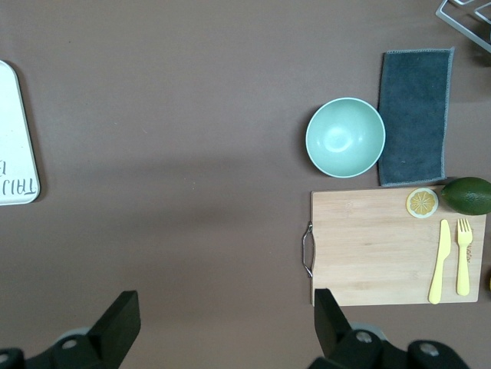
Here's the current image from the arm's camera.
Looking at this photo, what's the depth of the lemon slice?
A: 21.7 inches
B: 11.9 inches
A
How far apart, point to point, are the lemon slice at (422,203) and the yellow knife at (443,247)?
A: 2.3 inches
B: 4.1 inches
B
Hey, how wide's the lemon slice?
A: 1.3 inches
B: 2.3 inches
B
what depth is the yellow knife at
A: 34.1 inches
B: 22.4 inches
B
